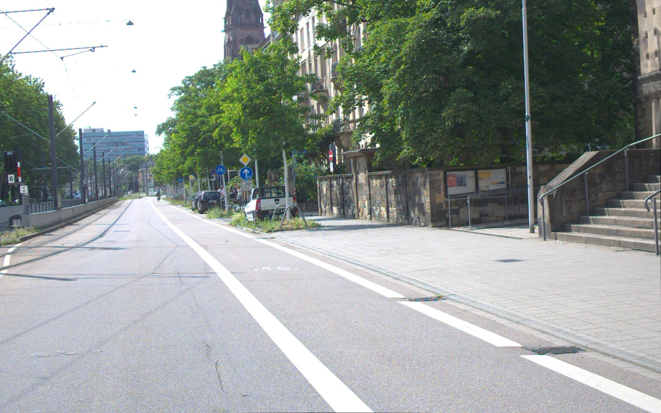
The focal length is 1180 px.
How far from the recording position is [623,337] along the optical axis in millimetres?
11448

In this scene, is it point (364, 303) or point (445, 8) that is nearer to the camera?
point (364, 303)

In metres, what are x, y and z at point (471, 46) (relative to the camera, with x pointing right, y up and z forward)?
(4.05, 4.37, 33.27)

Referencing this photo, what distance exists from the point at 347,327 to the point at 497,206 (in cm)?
2183

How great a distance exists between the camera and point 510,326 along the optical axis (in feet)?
42.2

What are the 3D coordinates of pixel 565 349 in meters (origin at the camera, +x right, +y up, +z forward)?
(2.23, -1.37, 11.08)

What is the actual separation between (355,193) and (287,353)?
37.7 meters

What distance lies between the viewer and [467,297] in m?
15.7

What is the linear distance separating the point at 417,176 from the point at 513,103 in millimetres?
5071

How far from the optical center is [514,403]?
8.36 metres

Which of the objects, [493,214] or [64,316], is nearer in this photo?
[64,316]

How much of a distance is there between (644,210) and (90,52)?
63.2 feet

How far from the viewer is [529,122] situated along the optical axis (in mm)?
32305

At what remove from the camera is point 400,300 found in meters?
15.7

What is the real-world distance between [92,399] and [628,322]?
19.6 ft

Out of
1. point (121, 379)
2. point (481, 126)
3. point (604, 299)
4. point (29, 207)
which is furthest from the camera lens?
point (29, 207)

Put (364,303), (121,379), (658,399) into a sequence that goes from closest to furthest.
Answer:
(658,399) → (121,379) → (364,303)

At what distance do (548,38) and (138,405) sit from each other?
26809 mm

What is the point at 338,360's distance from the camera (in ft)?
35.1

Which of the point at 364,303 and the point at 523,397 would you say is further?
the point at 364,303

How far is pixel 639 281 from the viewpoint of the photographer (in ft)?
52.7

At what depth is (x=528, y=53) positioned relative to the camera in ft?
110

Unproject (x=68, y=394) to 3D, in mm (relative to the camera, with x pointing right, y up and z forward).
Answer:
(-2015, -1483, 9156)
